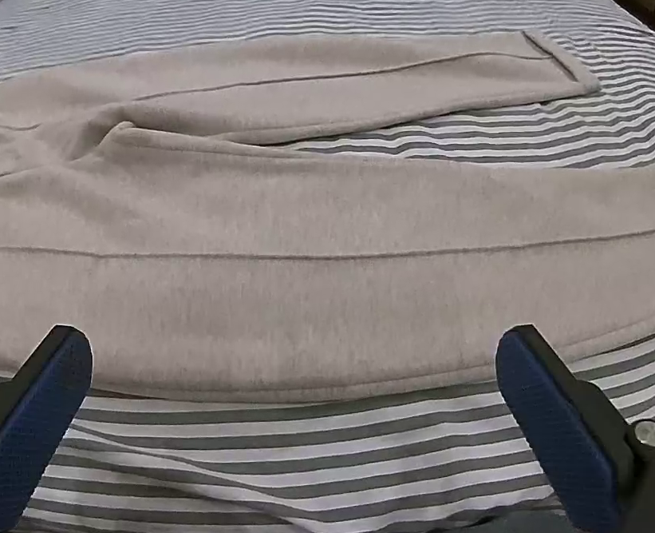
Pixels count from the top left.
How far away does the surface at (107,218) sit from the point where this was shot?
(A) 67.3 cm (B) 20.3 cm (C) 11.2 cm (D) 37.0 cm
D
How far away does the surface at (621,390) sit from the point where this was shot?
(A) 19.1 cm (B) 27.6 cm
B
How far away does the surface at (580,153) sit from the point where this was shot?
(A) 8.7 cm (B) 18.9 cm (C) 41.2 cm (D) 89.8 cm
C
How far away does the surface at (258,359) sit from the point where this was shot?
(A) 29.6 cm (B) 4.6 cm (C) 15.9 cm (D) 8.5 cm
A
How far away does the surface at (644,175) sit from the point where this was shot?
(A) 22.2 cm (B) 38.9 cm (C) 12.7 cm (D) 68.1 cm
B
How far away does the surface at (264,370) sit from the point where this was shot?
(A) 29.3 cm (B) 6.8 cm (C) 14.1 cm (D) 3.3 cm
A
